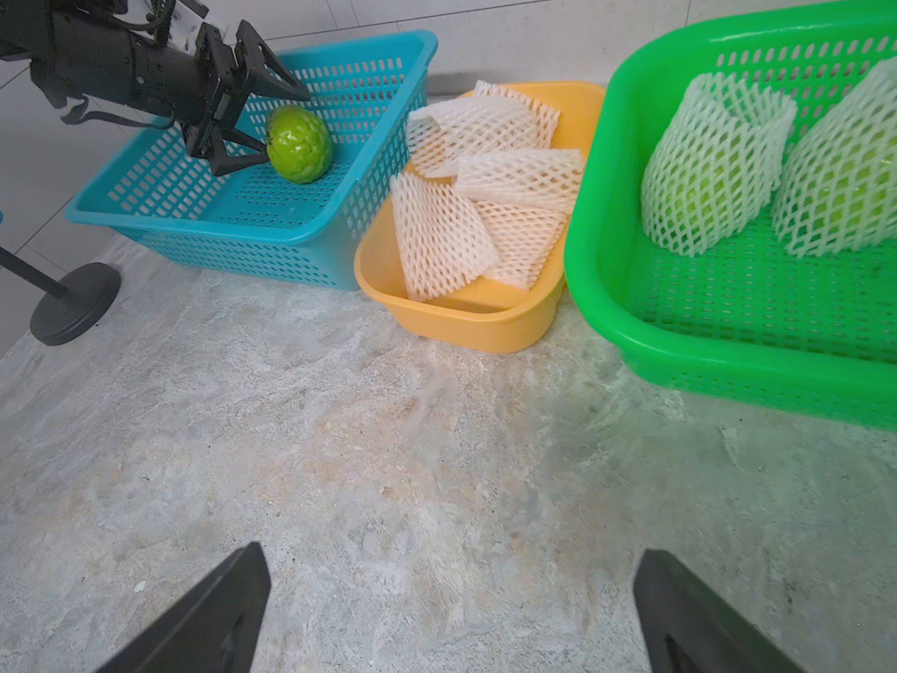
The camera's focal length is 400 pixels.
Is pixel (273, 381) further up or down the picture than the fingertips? up
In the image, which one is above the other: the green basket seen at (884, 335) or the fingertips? the green basket seen at (884, 335)
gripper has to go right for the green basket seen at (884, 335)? yes
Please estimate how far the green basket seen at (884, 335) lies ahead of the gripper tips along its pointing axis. approximately 158 mm
